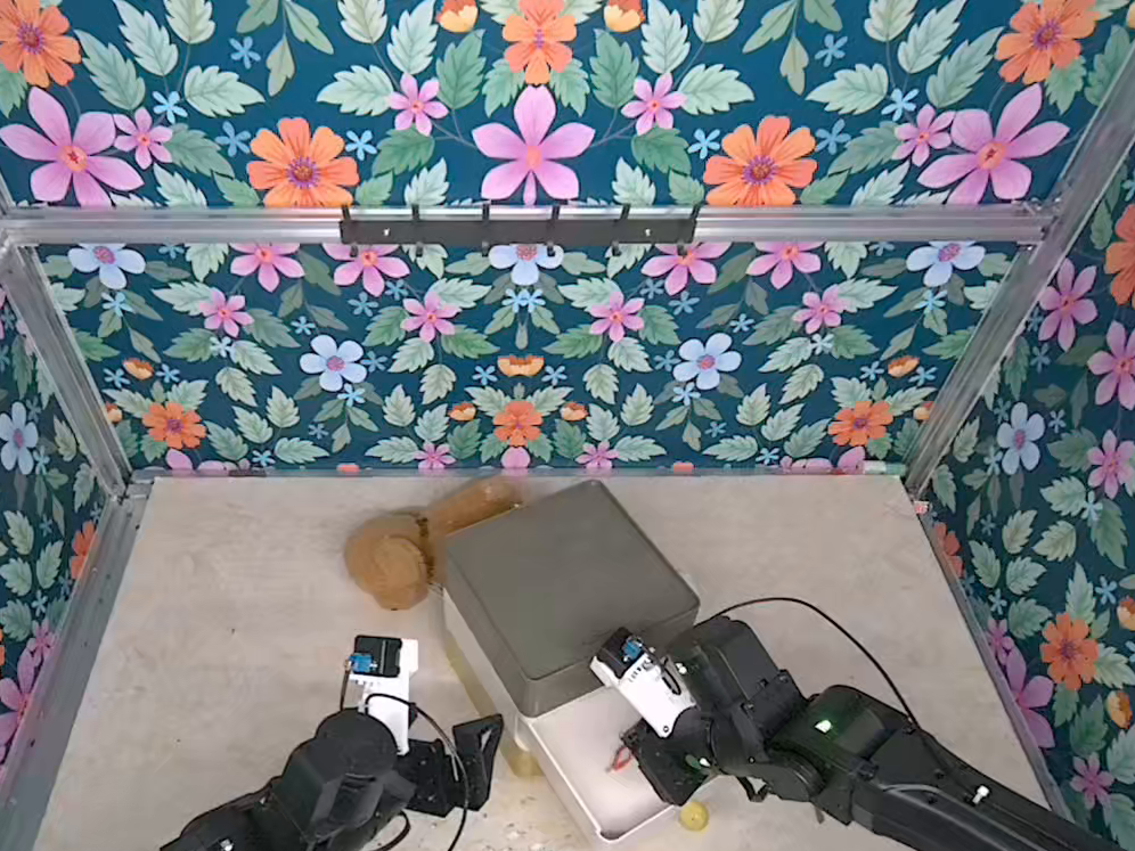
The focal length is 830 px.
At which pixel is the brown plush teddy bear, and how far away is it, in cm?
(398, 556), 99.3 cm
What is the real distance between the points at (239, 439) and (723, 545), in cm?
70.8
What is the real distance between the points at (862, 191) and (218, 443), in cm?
89.5
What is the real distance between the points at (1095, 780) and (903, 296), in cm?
60.6
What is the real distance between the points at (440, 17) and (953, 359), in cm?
78.7
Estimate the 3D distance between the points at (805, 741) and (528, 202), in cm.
67.6
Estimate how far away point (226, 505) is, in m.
1.20
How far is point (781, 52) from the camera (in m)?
0.82
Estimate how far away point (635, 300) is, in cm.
105.2
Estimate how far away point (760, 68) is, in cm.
83.4
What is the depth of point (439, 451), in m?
1.25
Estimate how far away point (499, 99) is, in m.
0.86
